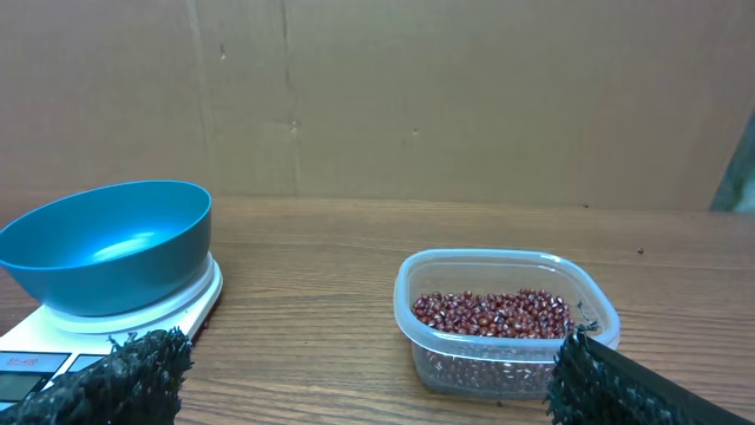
**Question:** What is the remaining forward travel for the fingers to reach the blue bowl near (106, 248)?
A) 100.2 inches
B) 22.6 inches
C) 47.6 inches
D) 10.8 inches
**Answer:** D)

**Question:** How far apart are the fingertips and the white scale near (56, 342)?
A) 6.9 inches
B) 13.8 inches
**Answer:** B)

**Question:** Would the gripper have to move left or right to meet the blue bowl near (106, 248)?
A) left
B) right
**Answer:** A)

